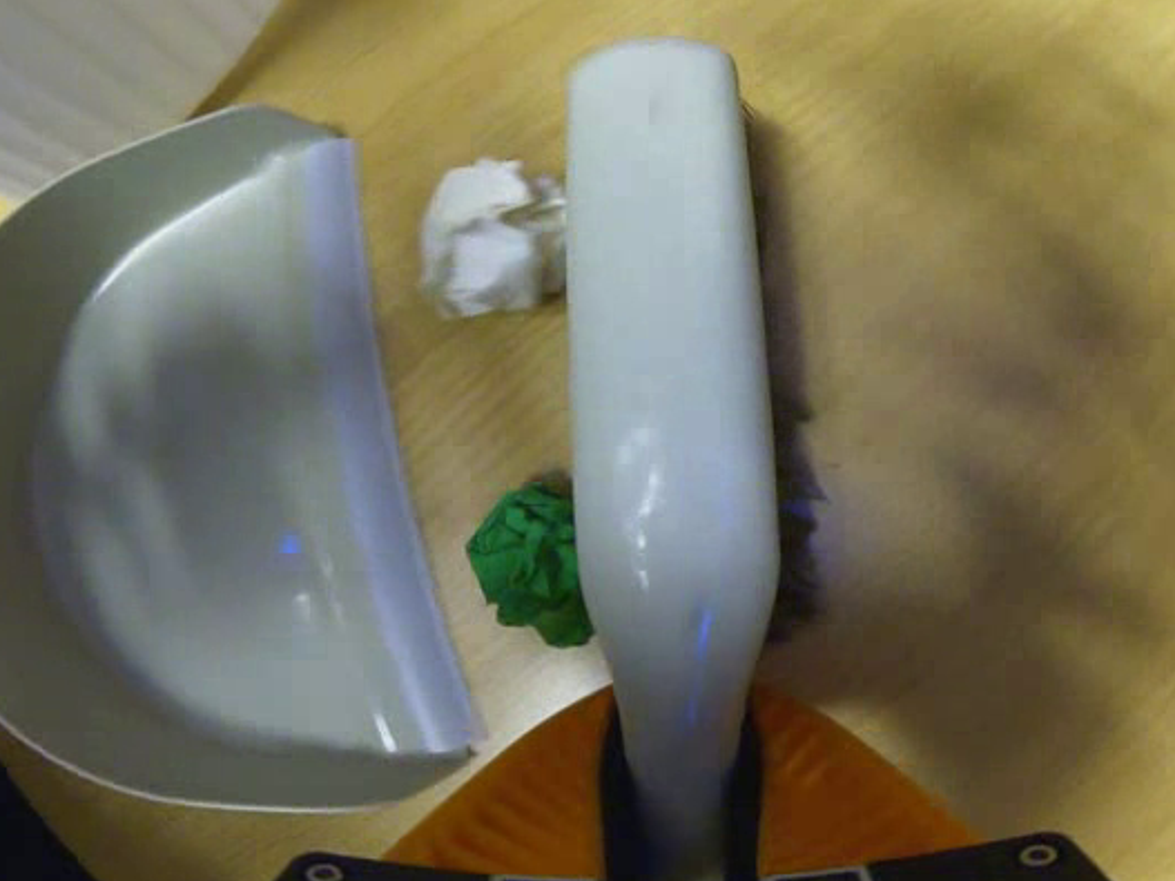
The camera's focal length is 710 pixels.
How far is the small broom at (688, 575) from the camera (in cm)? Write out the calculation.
Physical span ≈ 3.0 cm
Edge pixels: (580, 581), (778, 571)
Span in pixels = √((778 − 580)² + (581 − 571)²) = 198 px
Depth = focal length × physical span / span in pixels = 710 × 3.0 / 198 = 10.8 cm
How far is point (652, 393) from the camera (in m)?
0.105
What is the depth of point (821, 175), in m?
0.166
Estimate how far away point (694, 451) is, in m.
0.103
